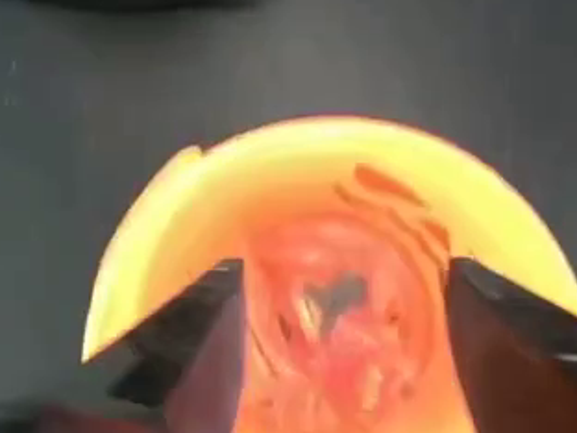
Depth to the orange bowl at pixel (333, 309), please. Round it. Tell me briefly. The estimated depth of the orange bowl at pixel (333, 309) from the camera is 11 in.
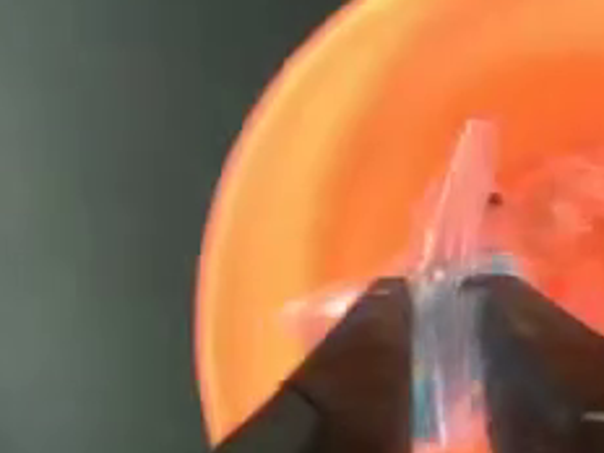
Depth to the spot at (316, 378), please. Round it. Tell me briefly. The estimated depth of the spot at (316, 378) from the camera is 3 in.
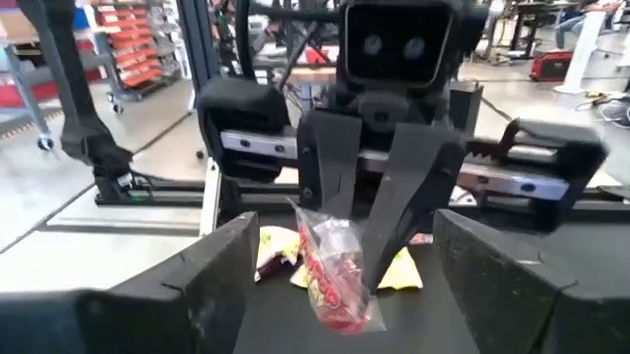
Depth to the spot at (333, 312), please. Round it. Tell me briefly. The estimated depth of the spot at (333, 312) from the camera is 4 in.
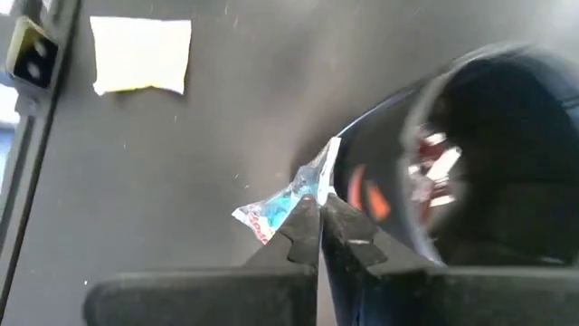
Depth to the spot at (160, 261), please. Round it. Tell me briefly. The estimated depth of the spot at (160, 261) from the camera is 10 in.
